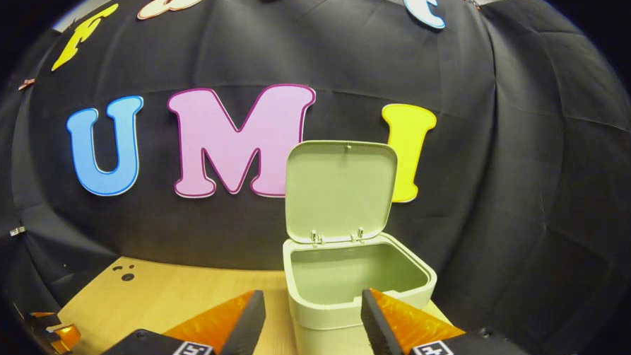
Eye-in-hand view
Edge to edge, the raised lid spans 18.7 cm.
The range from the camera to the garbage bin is 21.4 cm.
